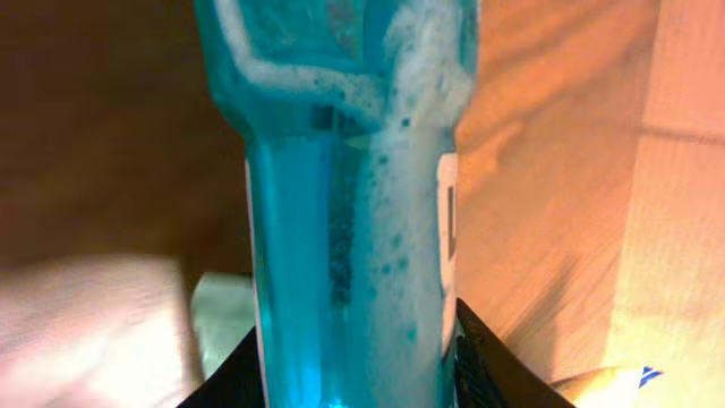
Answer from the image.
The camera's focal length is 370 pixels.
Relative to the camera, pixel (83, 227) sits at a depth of 8.4 cm.
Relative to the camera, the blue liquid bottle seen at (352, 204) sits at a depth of 5.7 cm.
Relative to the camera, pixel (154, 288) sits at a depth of 9.8 cm.
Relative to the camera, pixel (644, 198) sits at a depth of 32.1 cm.
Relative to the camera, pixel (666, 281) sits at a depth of 33.8 cm.
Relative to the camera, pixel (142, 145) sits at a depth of 8.7 cm.
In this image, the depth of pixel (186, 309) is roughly 10.5 cm.
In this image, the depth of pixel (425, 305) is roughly 6.0 cm.
